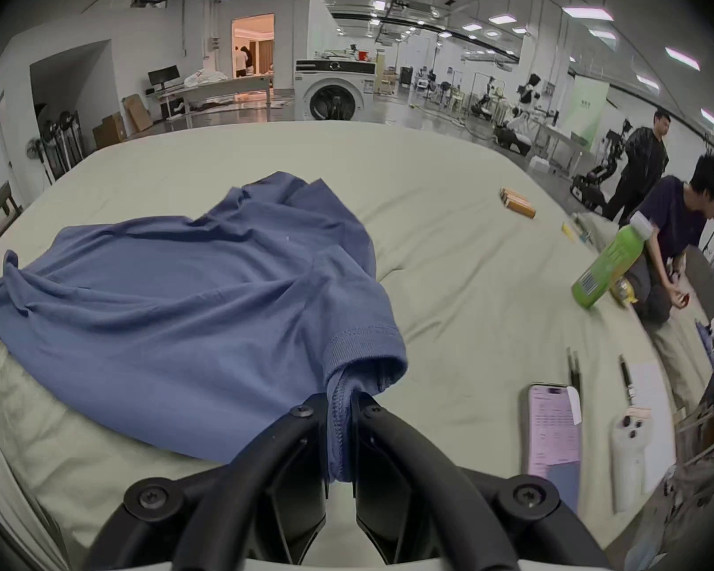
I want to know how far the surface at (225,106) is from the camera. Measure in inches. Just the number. 167.5
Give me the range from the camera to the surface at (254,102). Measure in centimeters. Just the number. 431.0
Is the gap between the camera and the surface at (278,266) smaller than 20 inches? yes
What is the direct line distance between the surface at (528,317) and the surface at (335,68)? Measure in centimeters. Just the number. 197.0
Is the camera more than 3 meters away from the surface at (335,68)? no
